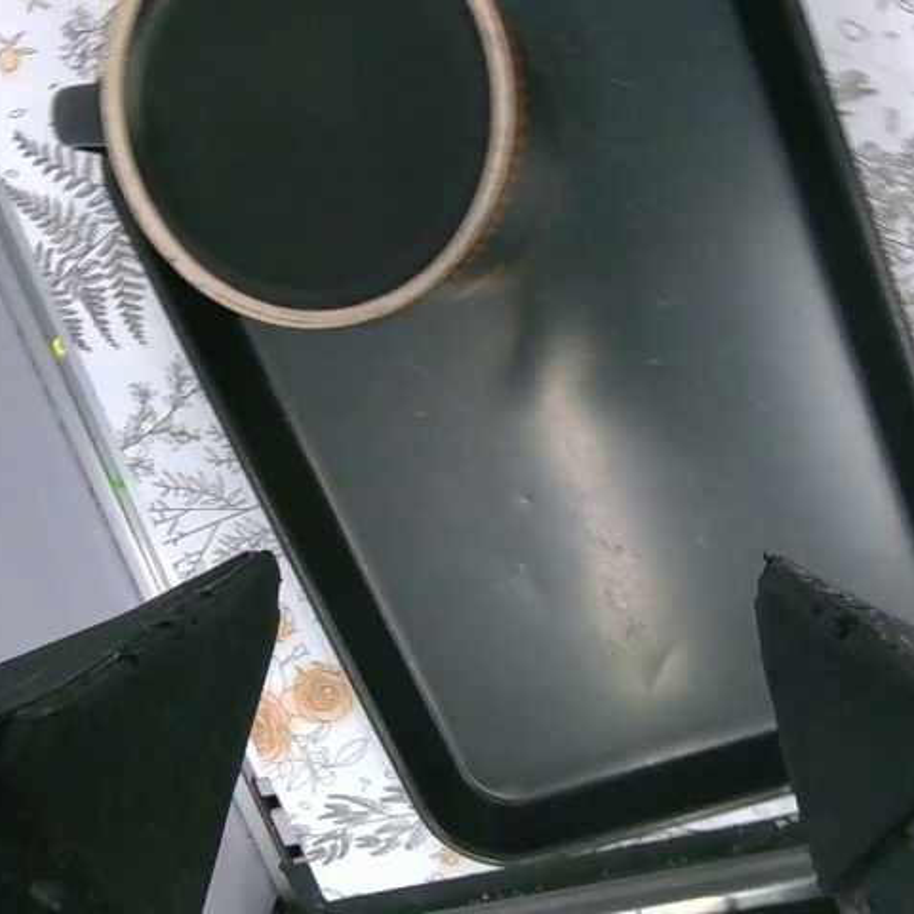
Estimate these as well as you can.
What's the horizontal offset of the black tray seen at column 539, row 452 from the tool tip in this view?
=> Right 0.8 cm
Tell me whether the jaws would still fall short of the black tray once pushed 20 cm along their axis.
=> No
